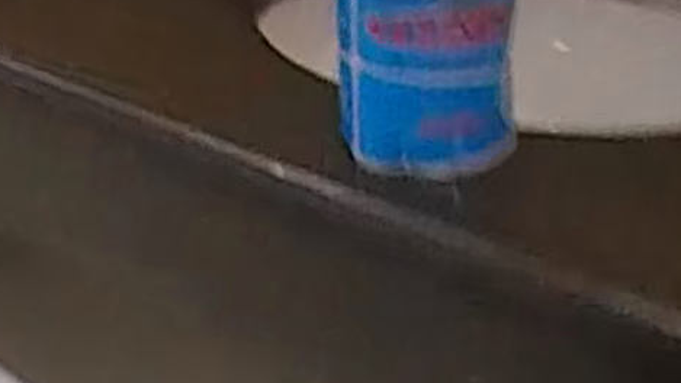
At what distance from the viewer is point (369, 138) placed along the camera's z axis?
69.1 centimetres

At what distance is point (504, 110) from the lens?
0.668 m

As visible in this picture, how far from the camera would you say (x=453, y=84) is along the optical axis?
0.658 m

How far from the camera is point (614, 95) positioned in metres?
1.031

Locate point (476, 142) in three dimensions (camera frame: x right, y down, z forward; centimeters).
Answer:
(7.9, -2.9, 68.5)

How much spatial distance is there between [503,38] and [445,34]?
0.102 feet

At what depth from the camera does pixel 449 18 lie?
2.071 ft

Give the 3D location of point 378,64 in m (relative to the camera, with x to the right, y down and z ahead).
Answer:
(0.021, -0.073, 0.655)

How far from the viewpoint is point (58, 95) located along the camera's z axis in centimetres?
83.3

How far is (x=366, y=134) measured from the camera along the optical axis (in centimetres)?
69.0

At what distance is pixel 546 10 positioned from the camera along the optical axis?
101.4 centimetres

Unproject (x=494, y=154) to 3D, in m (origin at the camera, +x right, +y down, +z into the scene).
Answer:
(0.091, -0.022, 0.694)

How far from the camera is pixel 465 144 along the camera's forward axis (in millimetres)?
687

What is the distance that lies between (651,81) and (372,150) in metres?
0.404
